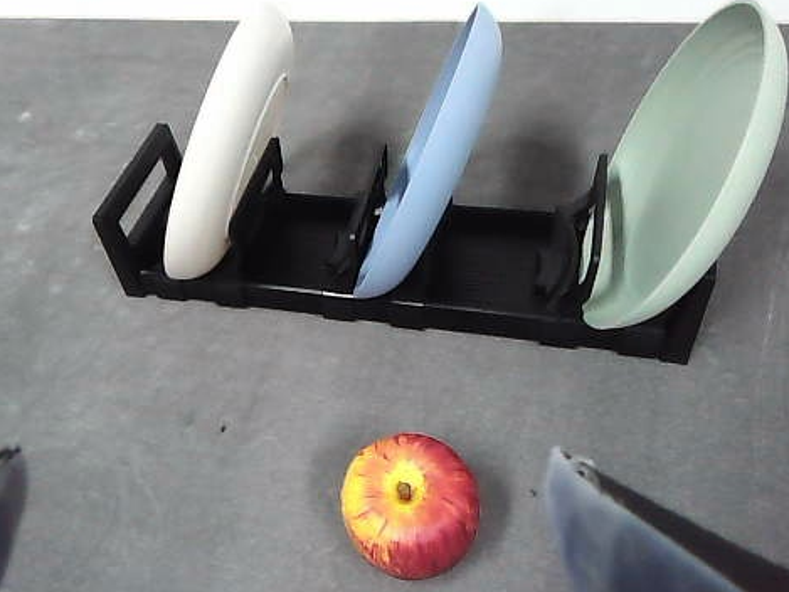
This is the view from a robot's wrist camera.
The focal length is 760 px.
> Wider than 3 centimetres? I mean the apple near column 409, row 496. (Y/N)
Y
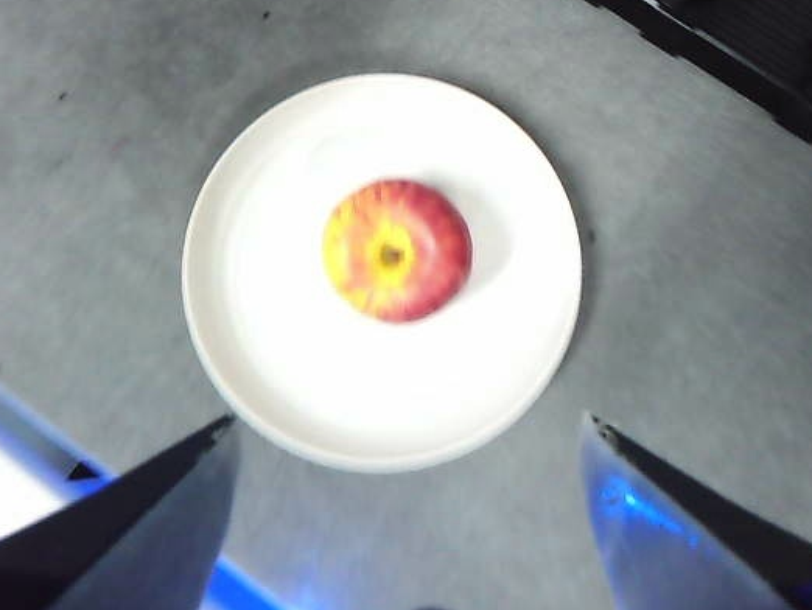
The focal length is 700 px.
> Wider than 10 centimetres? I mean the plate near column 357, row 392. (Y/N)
Y
